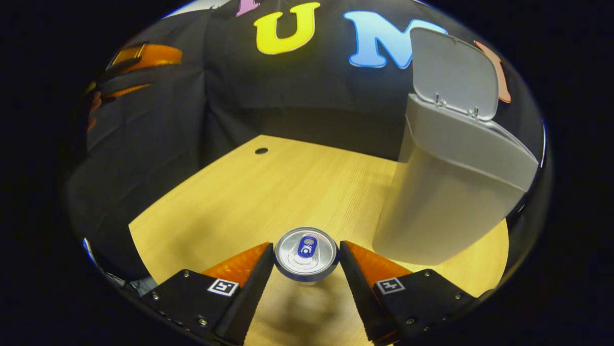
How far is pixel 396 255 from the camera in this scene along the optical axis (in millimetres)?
233

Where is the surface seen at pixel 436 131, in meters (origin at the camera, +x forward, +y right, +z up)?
(0.118, 0.129, 0.048)

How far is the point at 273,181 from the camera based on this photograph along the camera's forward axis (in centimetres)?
44.6

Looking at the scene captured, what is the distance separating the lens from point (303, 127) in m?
0.612

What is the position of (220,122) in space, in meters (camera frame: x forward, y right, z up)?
(0.734, -0.456, 0.303)

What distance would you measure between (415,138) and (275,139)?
628 millimetres

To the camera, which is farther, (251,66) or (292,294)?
(251,66)

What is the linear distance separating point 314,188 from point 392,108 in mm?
357

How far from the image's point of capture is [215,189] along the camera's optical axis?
42.6 centimetres

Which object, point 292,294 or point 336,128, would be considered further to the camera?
point 336,128

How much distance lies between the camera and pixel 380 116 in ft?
1.449

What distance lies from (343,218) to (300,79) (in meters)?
0.518

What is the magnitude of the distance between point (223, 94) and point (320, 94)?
19.50 inches

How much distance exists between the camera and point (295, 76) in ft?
1.577

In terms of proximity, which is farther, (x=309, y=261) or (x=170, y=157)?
(x=170, y=157)

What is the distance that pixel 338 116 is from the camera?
1.694ft

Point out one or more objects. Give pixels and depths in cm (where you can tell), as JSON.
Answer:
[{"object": "garbage bin", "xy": [447, 197]}, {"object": "wooden desktop", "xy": [264, 192], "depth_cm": 41.2}, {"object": "pop can", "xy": [307, 254], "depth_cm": 11.9}]

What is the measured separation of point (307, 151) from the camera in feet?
1.932
